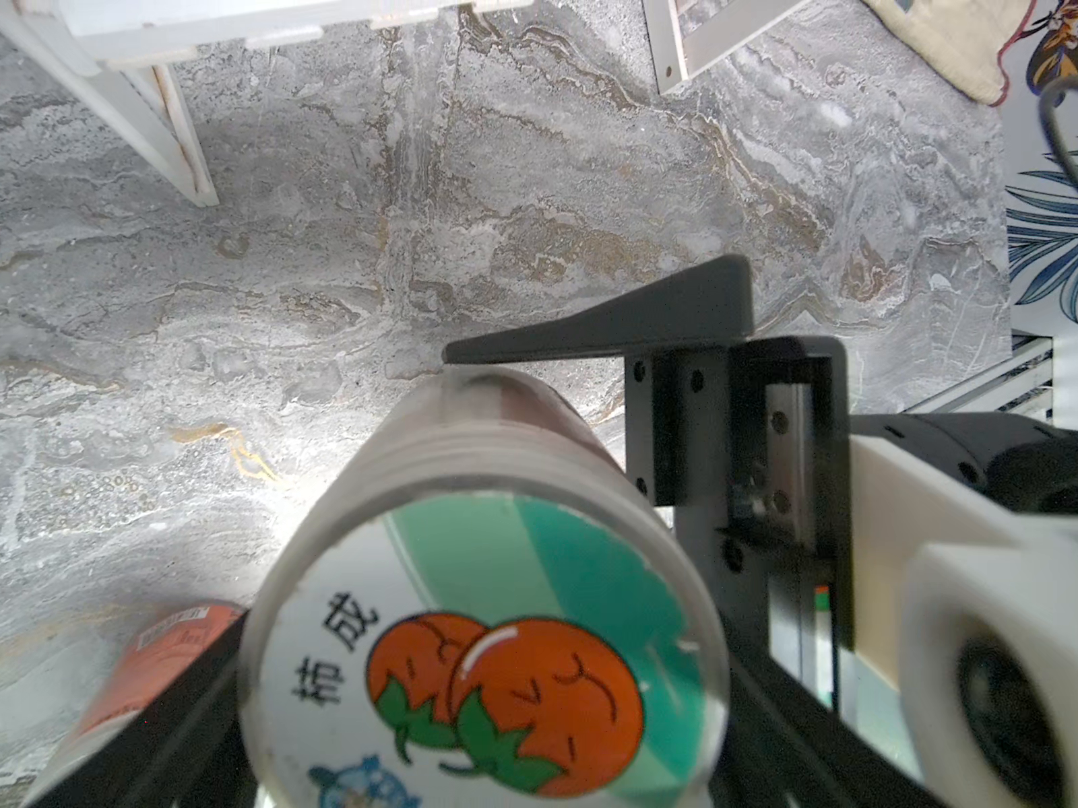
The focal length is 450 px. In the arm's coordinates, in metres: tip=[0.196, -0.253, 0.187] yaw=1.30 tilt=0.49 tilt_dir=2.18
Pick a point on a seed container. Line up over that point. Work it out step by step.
Seed container: at (477, 650)
Spot straight below the gripper: (483, 634)
Error right in the picture ≈ -0.012 m
Error up in the picture ≈ 0.020 m (measured in the arm's xy plane; from this camera angle, the point appears below the landing spot)
Picture right, in the arm's axes = (cos(yaw), sin(yaw)) = (cos(1.30), sin(1.30)) = (0.267, 0.964)
Picture up, in the arm's axes = (-sin(yaw), cos(yaw)) = (-0.964, 0.267)
Move = error right × picture right + error up × picture up = -0.012 × (0.267, 0.964) + 0.020 × (-0.964, 0.267) = (-0.022, -0.006) m
Goal = tip + move = (0.196, -0.253) + (-0.022, -0.006) = (0.174, -0.259) m
Length of the move = √((-0.022)² + (-0.006)²) = 0.023 m
Lined up to begin with (within 0.02 m)? 0.023 ≥ 0.02, so no
